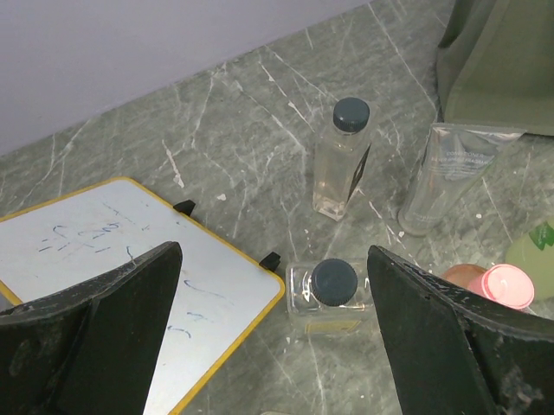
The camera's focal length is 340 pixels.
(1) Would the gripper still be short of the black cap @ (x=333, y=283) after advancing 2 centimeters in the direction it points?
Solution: Yes
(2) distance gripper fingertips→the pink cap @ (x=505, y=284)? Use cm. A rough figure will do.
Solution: 17 centimeters
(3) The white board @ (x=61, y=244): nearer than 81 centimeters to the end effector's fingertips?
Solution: Yes
